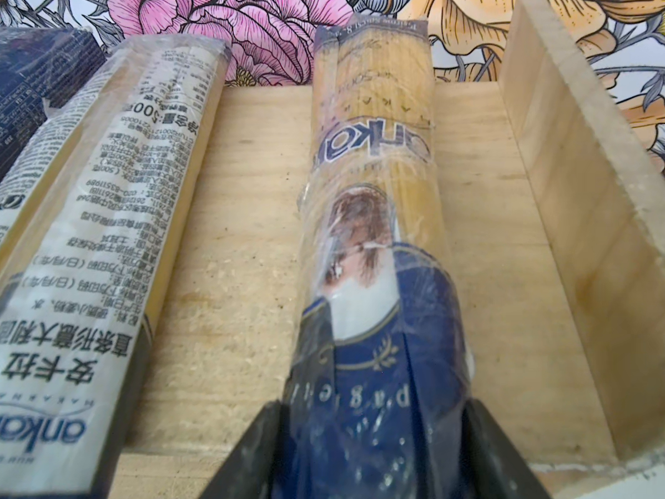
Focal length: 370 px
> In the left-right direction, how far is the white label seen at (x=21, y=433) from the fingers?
Close to 9.5 centimeters left.
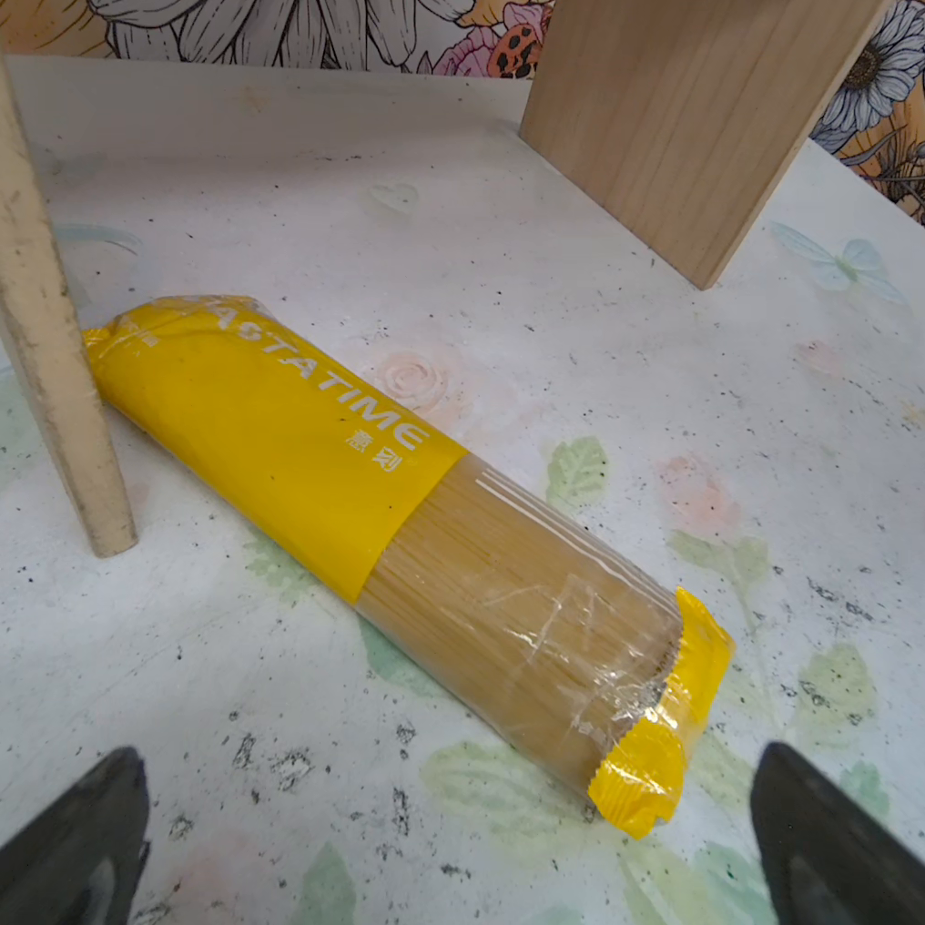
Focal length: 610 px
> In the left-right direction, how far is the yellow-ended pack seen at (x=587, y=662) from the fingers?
Close to 4.6 centimeters right.
